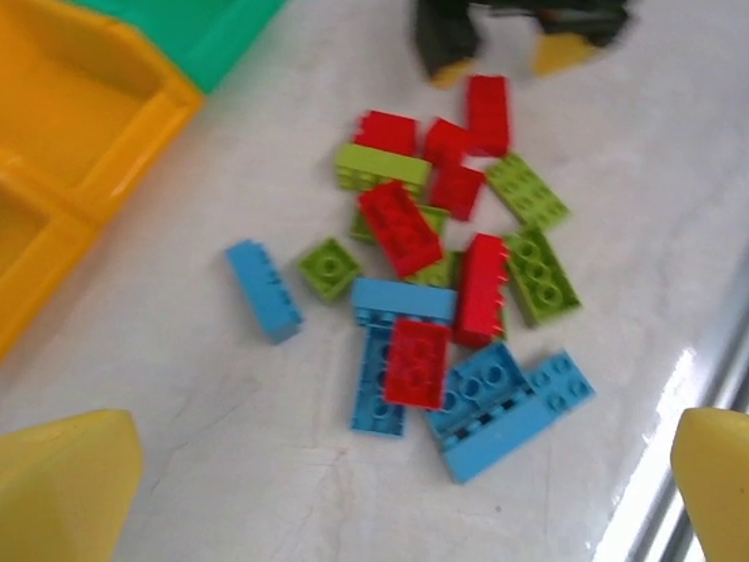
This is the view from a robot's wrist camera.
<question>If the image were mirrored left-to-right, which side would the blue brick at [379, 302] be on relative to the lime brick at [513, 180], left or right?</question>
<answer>right</answer>
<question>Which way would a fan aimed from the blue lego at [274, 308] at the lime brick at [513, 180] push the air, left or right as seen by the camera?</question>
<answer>right</answer>
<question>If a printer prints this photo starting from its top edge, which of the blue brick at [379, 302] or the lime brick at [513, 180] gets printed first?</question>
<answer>the lime brick</answer>
